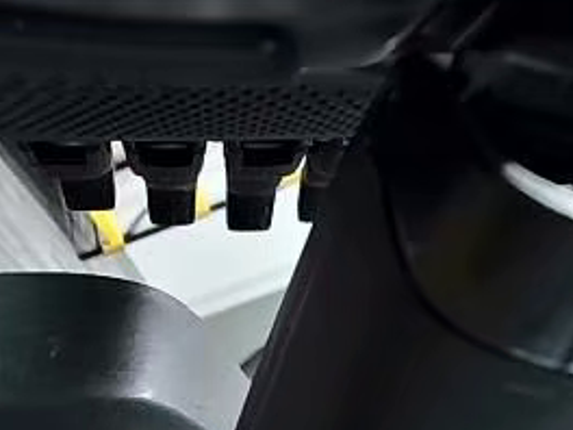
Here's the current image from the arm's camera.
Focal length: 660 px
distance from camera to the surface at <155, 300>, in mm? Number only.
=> 174
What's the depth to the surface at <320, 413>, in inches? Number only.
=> 2.9
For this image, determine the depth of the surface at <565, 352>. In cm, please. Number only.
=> 6.1
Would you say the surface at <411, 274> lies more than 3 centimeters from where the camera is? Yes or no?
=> Yes.
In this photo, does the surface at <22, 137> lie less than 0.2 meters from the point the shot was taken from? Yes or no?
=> Yes.
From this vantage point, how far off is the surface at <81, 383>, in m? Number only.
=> 0.144
